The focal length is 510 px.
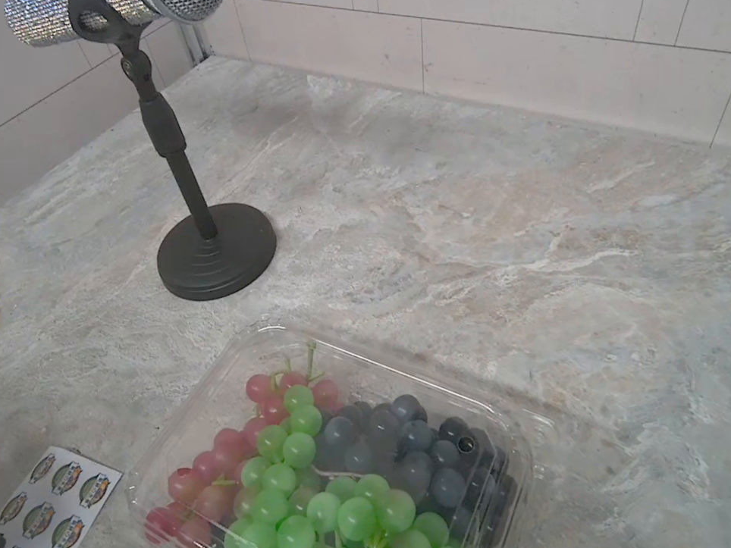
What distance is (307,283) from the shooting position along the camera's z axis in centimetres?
46.4

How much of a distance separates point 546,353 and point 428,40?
0.402m

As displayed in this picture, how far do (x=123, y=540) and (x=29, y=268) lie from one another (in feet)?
1.068

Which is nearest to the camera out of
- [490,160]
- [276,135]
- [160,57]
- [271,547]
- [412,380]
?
[271,547]

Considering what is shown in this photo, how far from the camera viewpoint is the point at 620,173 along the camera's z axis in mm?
502

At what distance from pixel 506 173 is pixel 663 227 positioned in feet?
0.496

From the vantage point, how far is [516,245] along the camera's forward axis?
1.498 feet

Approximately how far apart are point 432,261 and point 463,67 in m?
0.275

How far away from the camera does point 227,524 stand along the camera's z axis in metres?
0.271

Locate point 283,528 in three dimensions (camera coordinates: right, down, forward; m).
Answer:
(-0.039, 0.115, 0.241)

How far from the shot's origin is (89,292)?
0.498 metres

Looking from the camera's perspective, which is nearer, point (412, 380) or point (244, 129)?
point (412, 380)

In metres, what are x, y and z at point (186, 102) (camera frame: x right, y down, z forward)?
(-0.251, -0.221, 0.731)

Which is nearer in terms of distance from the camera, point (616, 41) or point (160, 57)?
point (616, 41)

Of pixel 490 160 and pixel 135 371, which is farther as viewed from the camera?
pixel 490 160

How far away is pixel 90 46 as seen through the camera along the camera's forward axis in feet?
2.374

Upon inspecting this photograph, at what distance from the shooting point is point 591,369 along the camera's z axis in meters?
0.367

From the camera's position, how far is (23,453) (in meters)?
0.389

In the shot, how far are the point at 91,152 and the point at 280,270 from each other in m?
0.363

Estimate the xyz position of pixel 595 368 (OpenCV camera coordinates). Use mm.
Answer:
(168, 66, 367)

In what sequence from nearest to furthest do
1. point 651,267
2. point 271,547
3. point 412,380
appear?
point 271,547 < point 412,380 < point 651,267

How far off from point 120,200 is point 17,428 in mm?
269

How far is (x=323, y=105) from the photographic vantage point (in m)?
0.671
